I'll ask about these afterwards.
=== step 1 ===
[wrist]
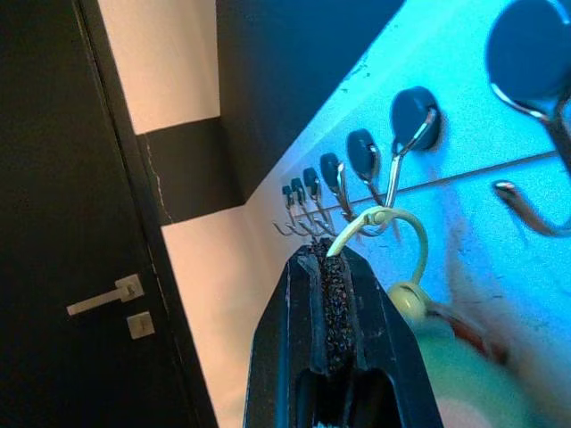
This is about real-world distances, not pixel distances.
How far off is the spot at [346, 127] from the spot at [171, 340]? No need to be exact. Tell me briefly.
I'd say 79 cm.
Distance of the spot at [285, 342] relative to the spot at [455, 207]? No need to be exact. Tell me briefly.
Somewhere around 8 cm.
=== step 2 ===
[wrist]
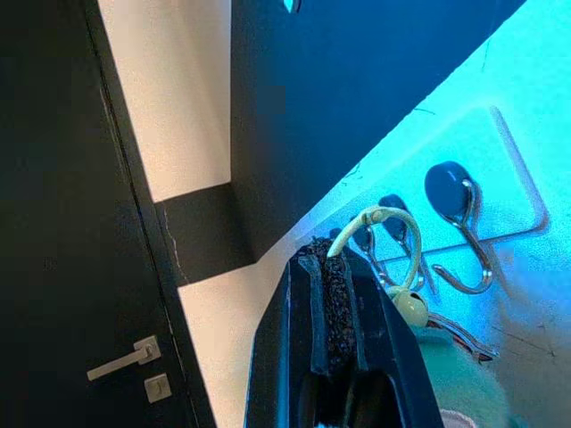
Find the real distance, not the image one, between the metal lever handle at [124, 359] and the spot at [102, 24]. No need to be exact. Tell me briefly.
Straight line: 82 cm.
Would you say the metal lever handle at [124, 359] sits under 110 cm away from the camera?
yes
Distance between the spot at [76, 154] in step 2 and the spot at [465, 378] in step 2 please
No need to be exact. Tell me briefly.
approx 96 cm
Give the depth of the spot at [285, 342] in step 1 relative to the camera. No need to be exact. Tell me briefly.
Estimated at 7 cm.
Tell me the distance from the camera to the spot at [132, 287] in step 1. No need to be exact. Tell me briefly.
I'd say 82 cm.
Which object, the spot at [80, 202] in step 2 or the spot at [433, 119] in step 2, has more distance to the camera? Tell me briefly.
The spot at [80, 202] in step 2 is further away.
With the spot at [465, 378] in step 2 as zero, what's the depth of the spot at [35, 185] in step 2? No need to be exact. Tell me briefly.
Around 75 cm deeper.
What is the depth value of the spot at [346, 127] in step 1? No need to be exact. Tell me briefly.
Depth: 18 cm.
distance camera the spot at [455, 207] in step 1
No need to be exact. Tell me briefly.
About 12 cm from the camera.
